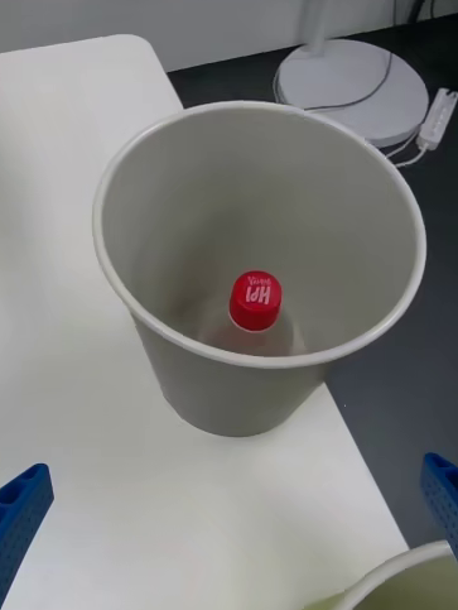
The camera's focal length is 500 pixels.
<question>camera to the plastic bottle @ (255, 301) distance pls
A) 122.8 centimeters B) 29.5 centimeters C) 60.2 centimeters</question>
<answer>B</answer>
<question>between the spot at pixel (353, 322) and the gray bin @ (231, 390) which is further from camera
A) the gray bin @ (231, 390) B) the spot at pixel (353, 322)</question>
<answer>B</answer>
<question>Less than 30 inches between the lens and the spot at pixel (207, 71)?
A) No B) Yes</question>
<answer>A</answer>
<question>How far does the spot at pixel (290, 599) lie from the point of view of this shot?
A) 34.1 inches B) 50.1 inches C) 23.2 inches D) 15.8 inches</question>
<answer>D</answer>
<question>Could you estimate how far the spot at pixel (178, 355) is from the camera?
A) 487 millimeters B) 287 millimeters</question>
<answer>B</answer>
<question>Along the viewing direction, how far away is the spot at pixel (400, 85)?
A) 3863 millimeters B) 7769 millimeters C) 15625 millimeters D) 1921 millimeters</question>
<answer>D</answer>
